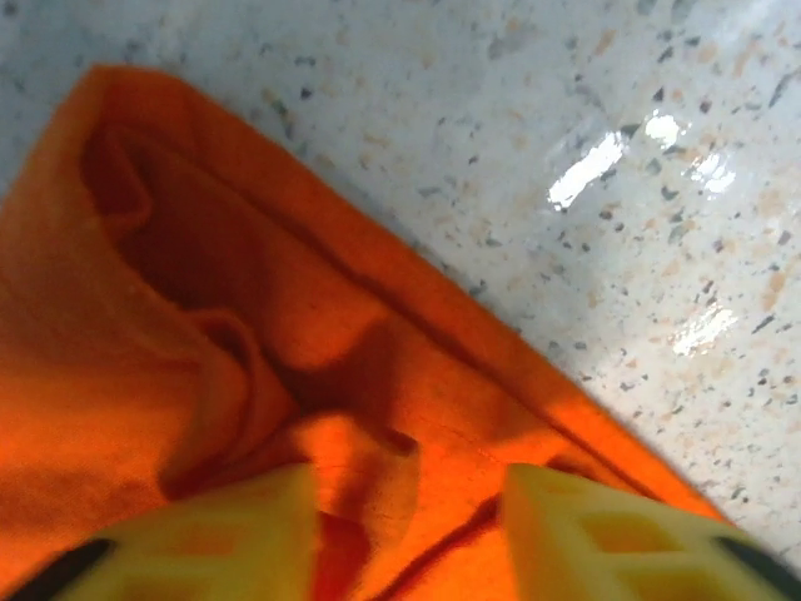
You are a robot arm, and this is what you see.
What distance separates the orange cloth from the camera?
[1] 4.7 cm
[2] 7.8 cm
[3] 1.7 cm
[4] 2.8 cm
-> 2
